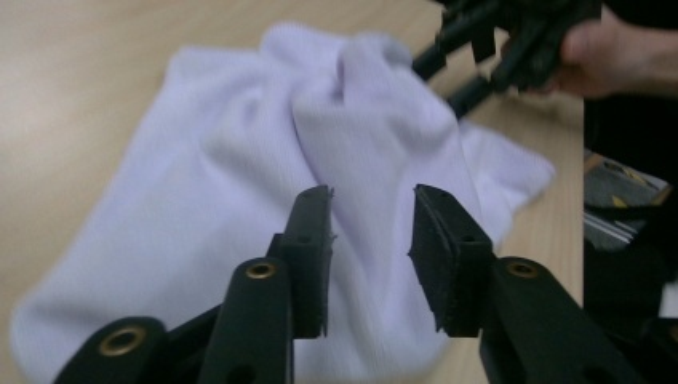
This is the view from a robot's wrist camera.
Prompt: Depth of the surface at (608, 312) minus depth of the surface at (311, 327)?
Response: 7.9 inches

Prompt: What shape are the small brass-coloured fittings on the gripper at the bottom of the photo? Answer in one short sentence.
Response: They are round rings with a hole in the middle.

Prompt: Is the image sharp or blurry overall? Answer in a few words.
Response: Somewhat blurry and soft.

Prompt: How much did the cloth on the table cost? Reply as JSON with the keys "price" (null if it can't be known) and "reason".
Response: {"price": null, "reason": "The photo doesn't show what the cloth cost."}

